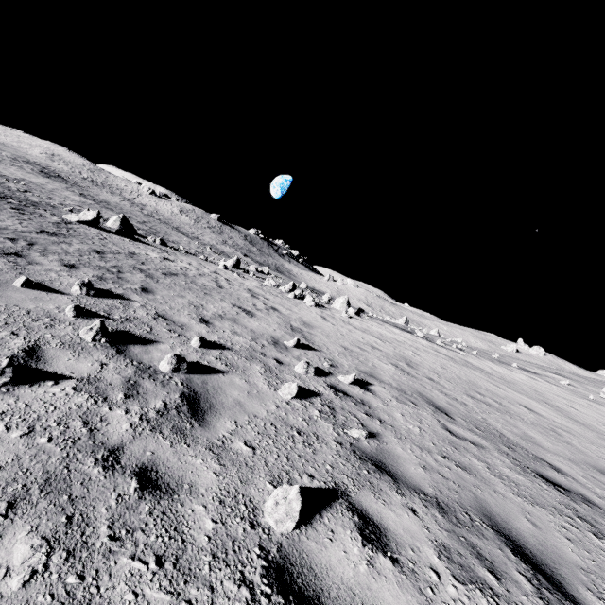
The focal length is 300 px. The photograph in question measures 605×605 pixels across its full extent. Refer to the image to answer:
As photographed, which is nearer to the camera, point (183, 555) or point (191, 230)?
point (183, 555)

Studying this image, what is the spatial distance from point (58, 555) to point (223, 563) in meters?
0.99

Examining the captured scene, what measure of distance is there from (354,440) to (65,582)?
3.44m

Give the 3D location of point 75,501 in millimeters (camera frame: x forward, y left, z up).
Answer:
(2105, 1582, -1385)

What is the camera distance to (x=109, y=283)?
791 centimetres

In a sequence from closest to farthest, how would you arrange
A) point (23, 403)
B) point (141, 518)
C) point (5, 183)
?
point (141, 518) < point (23, 403) < point (5, 183)

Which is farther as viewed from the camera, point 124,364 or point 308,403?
point 308,403

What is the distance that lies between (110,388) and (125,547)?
6.56 feet

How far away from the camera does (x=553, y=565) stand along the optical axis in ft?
10.8

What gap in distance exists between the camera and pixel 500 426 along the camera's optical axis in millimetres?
7680

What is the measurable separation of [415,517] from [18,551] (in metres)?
3.31

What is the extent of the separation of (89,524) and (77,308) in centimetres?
422

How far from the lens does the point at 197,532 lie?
2205 millimetres

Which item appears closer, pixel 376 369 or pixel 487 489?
pixel 487 489

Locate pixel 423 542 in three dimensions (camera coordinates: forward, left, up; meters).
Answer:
(2.92, -1.17, -2.31)

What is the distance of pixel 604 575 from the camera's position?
136 inches

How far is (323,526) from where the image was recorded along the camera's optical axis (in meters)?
2.68

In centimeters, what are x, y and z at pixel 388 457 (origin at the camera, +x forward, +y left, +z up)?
(425, -122, -217)

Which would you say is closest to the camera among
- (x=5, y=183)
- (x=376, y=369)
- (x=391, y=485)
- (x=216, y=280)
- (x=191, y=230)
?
(x=391, y=485)

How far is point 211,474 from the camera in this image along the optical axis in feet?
9.16

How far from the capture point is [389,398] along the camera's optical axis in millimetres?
6730

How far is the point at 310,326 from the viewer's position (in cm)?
1179

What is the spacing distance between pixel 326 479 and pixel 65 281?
22.8 ft
